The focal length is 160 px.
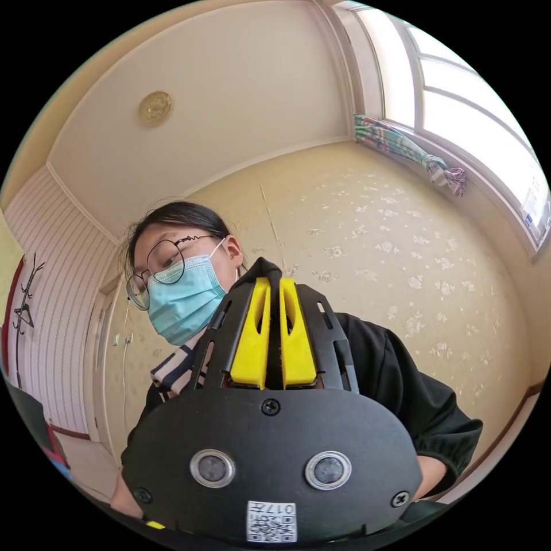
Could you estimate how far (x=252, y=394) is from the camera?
1.99 inches

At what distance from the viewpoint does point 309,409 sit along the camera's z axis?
0.046 m

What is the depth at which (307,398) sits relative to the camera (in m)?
0.049

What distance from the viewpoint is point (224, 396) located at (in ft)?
0.160

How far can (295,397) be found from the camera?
0.050 meters
